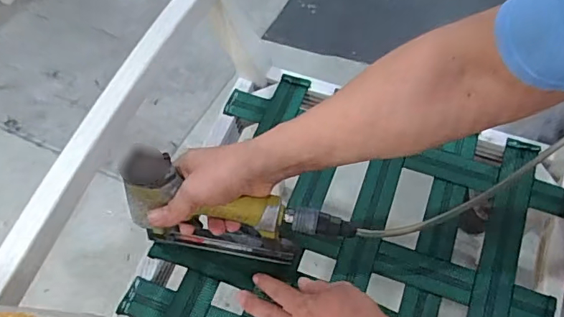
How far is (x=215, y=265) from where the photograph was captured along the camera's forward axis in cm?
59.5

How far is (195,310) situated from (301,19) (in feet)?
3.46

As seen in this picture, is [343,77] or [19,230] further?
[343,77]

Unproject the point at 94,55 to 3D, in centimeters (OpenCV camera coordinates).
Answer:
(-52.3, -28.7, 139.4)

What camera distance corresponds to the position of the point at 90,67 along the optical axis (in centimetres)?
137.0

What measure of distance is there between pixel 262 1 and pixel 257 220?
103.6 cm

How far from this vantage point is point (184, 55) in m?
1.33

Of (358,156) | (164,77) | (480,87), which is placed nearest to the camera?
(480,87)

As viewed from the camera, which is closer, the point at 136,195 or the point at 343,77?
the point at 136,195

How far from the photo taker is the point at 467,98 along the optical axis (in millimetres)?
407

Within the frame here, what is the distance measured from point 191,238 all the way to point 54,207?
0.582 ft

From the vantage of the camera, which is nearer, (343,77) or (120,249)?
(120,249)

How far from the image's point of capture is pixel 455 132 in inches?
16.97

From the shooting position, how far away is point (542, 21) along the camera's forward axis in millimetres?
330

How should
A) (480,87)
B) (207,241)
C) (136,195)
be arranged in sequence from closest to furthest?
(480,87)
(136,195)
(207,241)

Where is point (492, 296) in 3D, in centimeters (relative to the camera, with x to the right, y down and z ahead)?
(25.2, 16.5, 56.0)

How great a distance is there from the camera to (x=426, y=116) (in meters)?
0.42

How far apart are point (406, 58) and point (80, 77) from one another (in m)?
1.15

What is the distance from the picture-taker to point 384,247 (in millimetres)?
595

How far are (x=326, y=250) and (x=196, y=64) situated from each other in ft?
2.88

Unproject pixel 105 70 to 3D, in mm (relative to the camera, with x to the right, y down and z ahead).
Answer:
(-483, -243, 1369)

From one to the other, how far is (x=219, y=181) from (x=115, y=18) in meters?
1.15

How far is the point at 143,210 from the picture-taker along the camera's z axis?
0.54 metres
